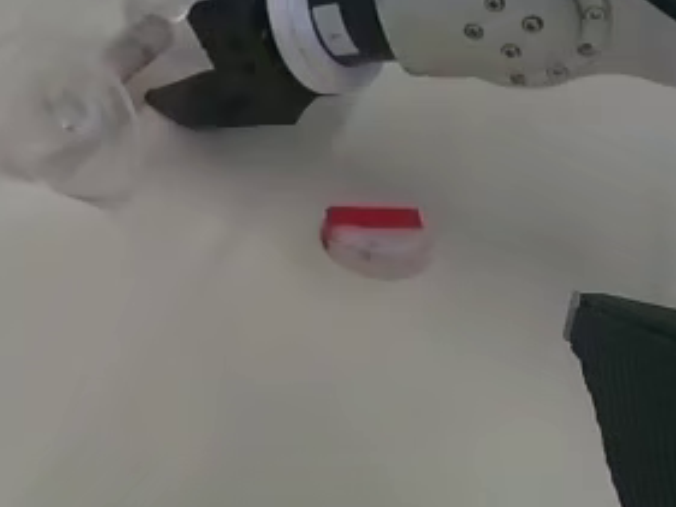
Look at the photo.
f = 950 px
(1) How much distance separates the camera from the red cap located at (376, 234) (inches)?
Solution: 13 in
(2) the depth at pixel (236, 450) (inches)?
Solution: 11 in
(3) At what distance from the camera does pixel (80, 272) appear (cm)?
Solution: 32 cm
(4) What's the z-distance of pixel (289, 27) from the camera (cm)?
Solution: 31 cm
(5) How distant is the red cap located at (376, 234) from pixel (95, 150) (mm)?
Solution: 120 mm
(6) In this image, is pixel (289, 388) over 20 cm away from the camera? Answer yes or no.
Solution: Yes
